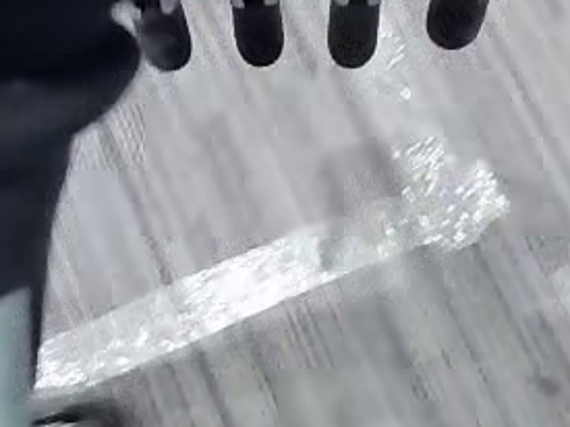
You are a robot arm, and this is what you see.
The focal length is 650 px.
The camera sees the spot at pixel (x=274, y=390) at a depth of 23.2 inches.
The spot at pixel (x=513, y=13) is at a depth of 24.0 inches.
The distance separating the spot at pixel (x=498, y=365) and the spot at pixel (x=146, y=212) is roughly 13.4 inches.
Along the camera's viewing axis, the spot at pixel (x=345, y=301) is 23.4 inches out.
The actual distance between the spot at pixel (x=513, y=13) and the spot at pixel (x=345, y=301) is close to 12.1 inches.
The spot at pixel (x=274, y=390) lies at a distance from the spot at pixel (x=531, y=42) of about 15.5 inches.
